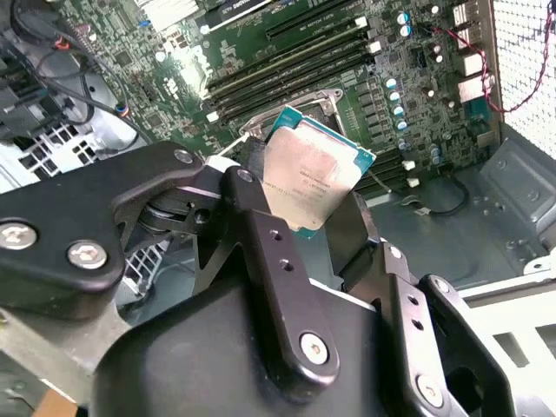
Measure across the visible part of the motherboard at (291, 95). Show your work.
True size ≈ 29.9 cm
Edges: (129, 95), (479, 95)
Apparent size = 479 - 129 = 350 px
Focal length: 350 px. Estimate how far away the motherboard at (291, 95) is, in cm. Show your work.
Depth = focal length * true size / apparent size = 350 * 29.9 / 350 = 29.9 cm
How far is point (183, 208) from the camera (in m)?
0.102
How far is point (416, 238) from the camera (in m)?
0.296
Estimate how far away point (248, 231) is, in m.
0.085
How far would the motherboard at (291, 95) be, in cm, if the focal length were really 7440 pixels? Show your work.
Depth = focal length * true size / apparent size = 7440 * 29.9 / 350 = 635.6 cm
